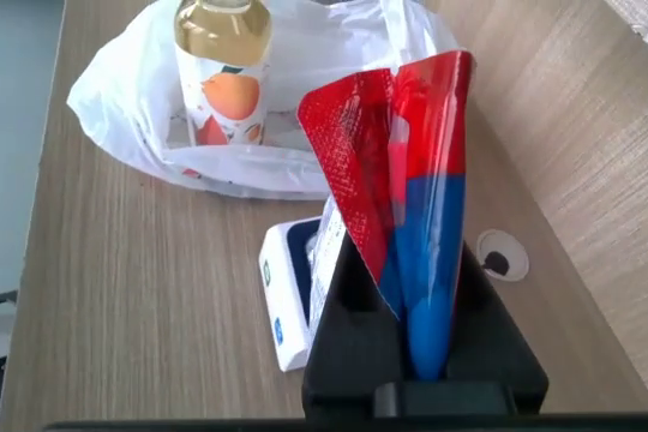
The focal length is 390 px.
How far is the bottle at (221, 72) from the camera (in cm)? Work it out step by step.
Real size ≈ 6.0 cm
Edges: (180, 72), (265, 72)
Size in pixels = 265 - 180 = 85 px
Distance from the camera = focal length · real size / size in pixels = 390 · 6.0 / 85 = 27.5 cm
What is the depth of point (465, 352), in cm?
7.4
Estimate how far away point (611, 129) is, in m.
0.340
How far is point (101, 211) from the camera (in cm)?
30.6
